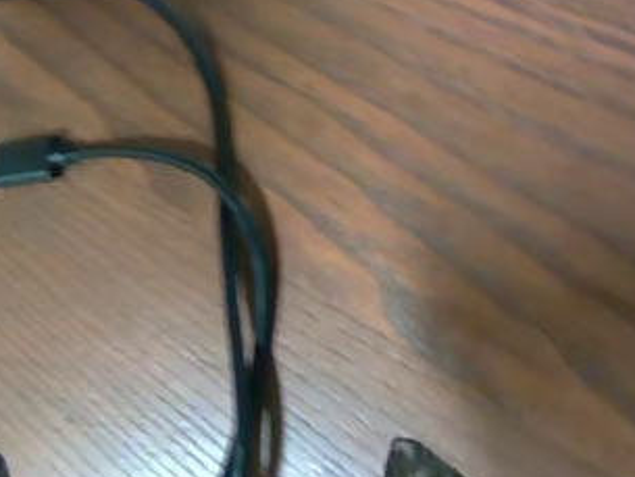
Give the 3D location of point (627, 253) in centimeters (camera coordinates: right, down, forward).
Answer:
(7.1, 0.4, 17.5)

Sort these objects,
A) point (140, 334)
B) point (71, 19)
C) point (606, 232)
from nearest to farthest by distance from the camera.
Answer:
point (606, 232), point (140, 334), point (71, 19)

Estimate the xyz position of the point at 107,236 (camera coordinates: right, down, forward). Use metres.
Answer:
(-0.068, -0.001, 0.210)

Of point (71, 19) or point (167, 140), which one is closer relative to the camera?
point (167, 140)

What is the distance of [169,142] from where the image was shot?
21.1 centimetres

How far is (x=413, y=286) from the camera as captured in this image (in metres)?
0.184

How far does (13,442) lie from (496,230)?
159 millimetres

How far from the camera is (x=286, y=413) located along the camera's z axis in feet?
0.605

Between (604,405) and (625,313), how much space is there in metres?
0.022

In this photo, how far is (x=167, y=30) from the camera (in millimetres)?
221

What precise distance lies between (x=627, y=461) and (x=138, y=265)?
0.449 feet

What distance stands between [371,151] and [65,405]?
0.120 metres

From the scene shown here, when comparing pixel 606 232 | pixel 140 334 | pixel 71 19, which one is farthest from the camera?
pixel 71 19

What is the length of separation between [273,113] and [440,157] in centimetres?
5.0

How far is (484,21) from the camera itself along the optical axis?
0.643 ft

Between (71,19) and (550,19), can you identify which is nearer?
(550,19)

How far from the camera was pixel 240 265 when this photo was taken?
7.73 inches

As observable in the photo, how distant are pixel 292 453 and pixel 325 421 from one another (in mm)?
13

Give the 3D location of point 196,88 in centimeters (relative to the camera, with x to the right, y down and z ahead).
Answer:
(-3.9, -4.7, 21.3)

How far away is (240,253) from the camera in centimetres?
19.7

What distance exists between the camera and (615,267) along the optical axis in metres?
0.175

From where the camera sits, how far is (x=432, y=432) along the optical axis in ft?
0.575

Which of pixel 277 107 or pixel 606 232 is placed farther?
pixel 277 107
